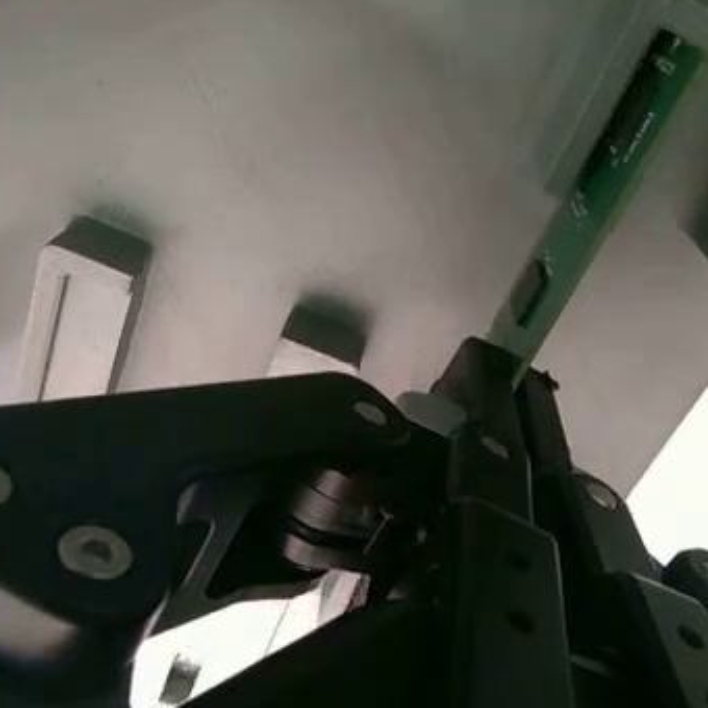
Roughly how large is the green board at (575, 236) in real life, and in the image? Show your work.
Real size ≈ 6.0 cm
Edges: (512, 351), (684, 42)
Apparent size = sqrt((684 - 512)^2 + (351 - 42)^2) = 354 px
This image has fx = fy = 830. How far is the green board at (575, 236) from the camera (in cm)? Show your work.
Depth = focal length * real size / apparent size = 830 * 6.0 / 354 = 14.1 cm
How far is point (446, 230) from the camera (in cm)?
16.4
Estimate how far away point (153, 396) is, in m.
0.098
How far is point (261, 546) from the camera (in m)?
0.110
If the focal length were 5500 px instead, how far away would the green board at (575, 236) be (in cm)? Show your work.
Depth = focal length * real size / apparent size = 5500 * 6.0 / 354 = 93.2 cm
